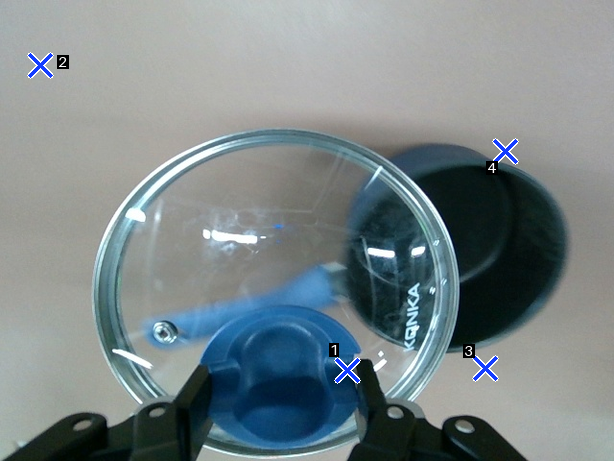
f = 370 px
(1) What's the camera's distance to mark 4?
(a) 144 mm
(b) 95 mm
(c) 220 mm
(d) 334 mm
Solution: (d) 334 mm
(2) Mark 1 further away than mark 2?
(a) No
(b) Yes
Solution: (a) No
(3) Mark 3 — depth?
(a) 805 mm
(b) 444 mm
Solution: (b) 444 mm
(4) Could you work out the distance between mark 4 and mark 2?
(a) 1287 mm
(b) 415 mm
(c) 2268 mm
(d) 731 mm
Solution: (b) 415 mm
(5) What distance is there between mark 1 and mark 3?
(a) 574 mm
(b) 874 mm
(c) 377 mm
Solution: (c) 377 mm
